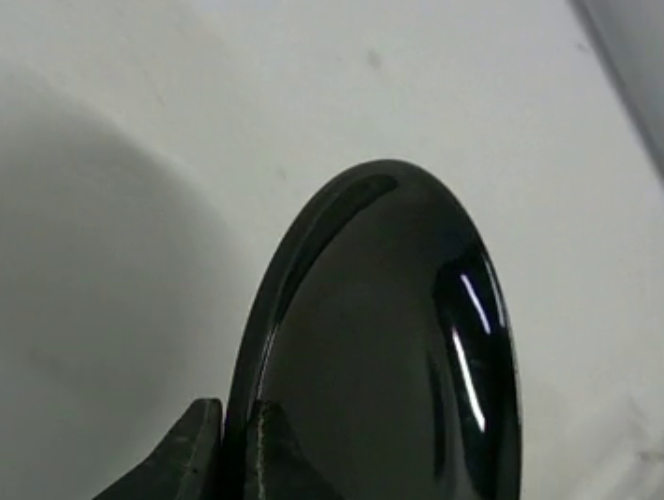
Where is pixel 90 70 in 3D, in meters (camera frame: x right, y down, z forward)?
(-0.077, -0.057, 0.234)

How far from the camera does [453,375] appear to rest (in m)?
0.224

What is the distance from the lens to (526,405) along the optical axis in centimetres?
47.3

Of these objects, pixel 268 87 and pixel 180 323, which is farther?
pixel 268 87

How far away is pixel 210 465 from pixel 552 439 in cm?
44.1

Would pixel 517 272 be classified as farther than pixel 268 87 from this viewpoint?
Yes

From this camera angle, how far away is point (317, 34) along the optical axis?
12.46 inches

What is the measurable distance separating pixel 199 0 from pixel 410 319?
0.142 metres

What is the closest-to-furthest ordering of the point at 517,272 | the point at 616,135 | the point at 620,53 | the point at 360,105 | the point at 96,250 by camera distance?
the point at 96,250 < the point at 360,105 < the point at 517,272 < the point at 616,135 < the point at 620,53

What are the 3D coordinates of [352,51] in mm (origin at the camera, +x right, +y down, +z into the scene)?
(8, -86, 334)

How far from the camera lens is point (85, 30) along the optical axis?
0.232 metres

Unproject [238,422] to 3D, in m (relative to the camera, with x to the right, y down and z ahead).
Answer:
(-0.017, 0.031, 0.129)

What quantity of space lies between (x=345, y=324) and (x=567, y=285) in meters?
0.371

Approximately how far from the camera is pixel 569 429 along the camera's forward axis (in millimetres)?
527

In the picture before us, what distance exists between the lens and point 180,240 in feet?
0.854

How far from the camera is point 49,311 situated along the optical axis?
22.1 cm

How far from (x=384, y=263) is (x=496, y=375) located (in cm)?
6.2

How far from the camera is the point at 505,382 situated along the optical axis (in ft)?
0.768

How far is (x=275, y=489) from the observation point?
0.304ft

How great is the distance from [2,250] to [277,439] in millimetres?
133

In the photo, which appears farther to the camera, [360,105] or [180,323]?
[360,105]

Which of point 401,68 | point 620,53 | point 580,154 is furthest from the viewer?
point 620,53

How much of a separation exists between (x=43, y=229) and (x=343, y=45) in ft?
0.540
